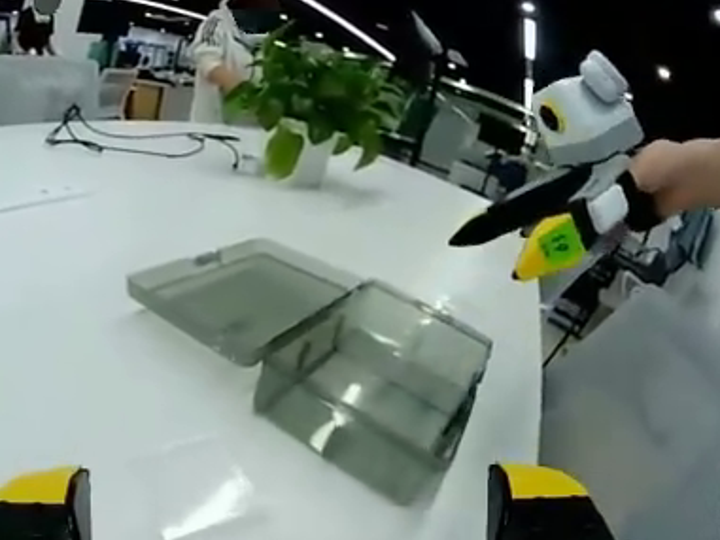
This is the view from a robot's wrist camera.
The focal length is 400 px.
closer to viewer point (x=74, y=50) vs point (x=450, y=295):
point (x=450, y=295)
closer: point (x=511, y=99) or point (x=479, y=416):
point (x=479, y=416)
which farther point (x=462, y=505) or point (x=305, y=369):
point (x=305, y=369)
